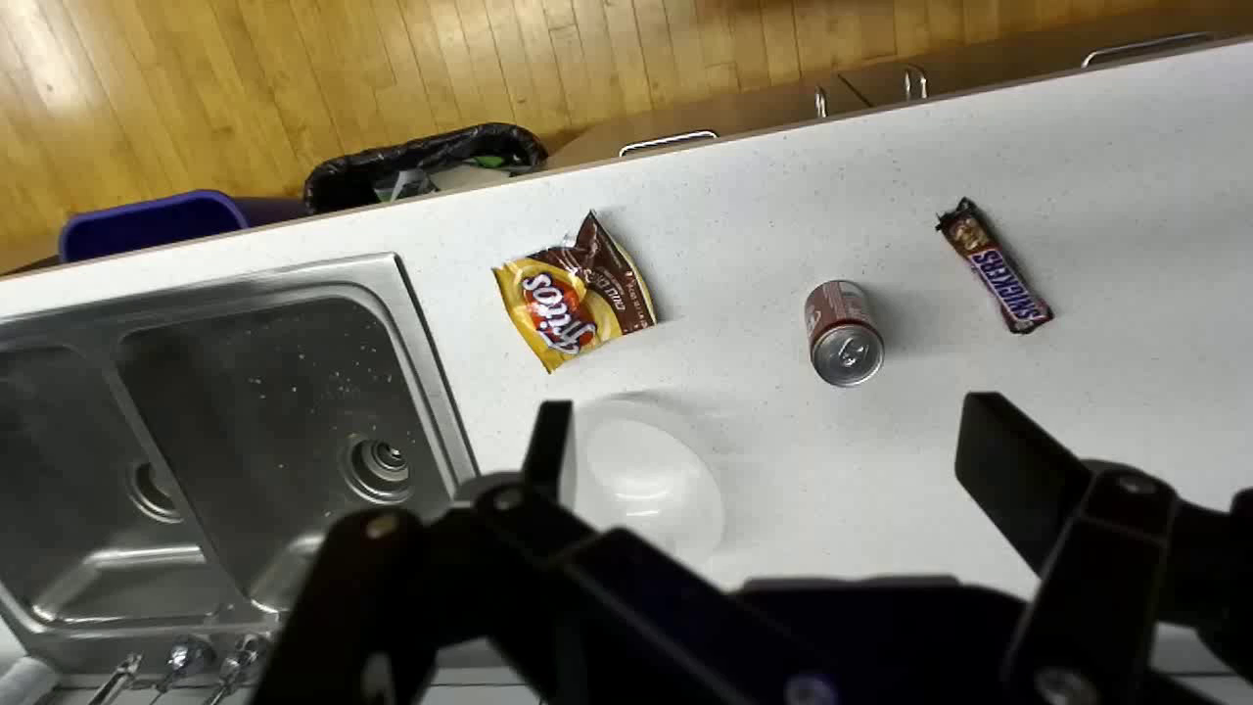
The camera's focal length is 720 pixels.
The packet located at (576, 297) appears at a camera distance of 26 inches.
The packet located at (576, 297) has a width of 5 inches.
